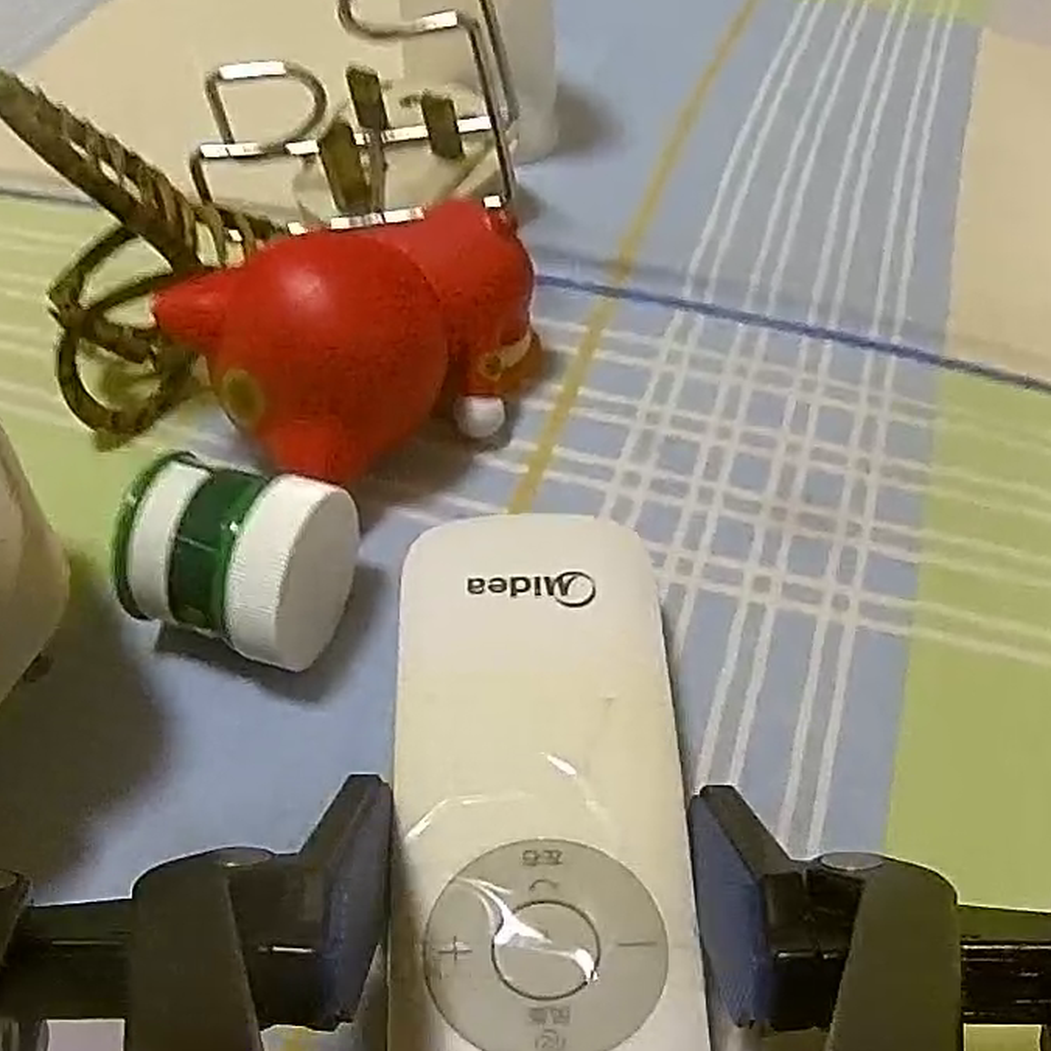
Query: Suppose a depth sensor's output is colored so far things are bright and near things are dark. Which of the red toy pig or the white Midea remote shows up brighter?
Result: The red toy pig
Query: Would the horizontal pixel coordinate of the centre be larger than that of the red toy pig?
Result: Yes
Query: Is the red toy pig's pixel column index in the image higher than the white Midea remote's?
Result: No
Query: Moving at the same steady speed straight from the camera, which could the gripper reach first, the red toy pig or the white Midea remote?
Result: The white Midea remote
